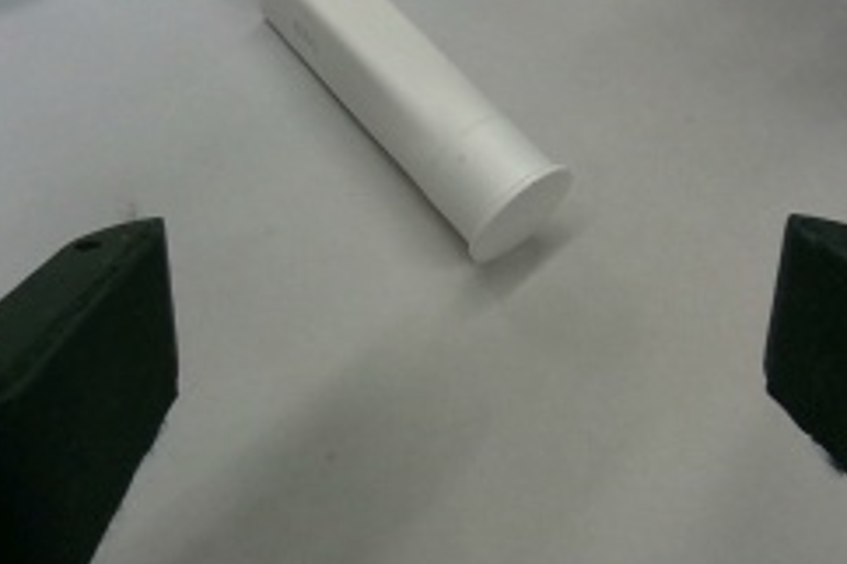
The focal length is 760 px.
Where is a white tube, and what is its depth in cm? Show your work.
Location: (481, 173)
Edge pixels: (369, 127), (443, 53)
Size in pixels = √((443 - 369)² + (127 - 53)²) = 105 px
Physical size ≈ 2.3 cm
Distance = focal length × physical size / size in pixels = 760 × 2.3 / 105 = 16.6 cm
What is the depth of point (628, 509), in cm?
14.1
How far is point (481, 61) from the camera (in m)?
0.204
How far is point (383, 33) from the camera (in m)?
0.172
